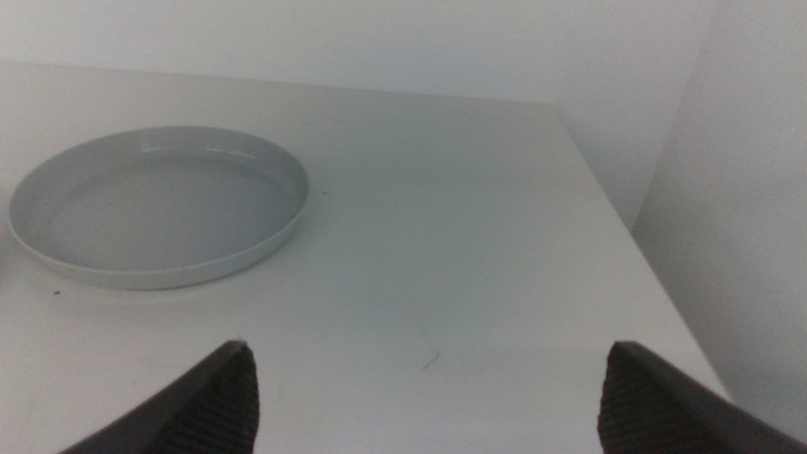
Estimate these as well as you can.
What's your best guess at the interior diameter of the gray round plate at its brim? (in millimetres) 184
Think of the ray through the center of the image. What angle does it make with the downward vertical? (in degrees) 55
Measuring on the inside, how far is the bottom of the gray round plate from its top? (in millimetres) 16
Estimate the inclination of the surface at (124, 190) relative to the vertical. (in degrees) 89
